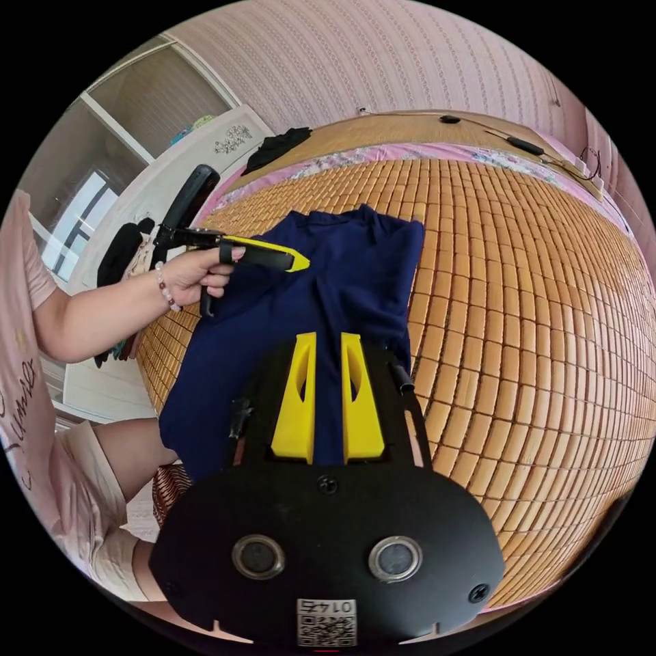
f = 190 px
Given 10 cm, is point column 231, row 394 nearer the camera than that?

No

Camera-to-point column 443, row 206 range in centimeters?

25.8 cm

From this vantage point, how far off is point column 339, row 278 in centimeters?

27.7 cm

Need depth of point column 350, row 322 from the camera. Answer in centimeters.

24.0 cm

Quick check: how far is point column 451, row 206 from point column 350, row 322 in centimeters?

28.0 cm

Please report how much more distance separates the camera from point column 426, row 195 than from point column 178, row 266. Answer in centimeters.

10.0 cm

How far does the camera sit from point column 451, row 206 in centimeters?

25.1 cm

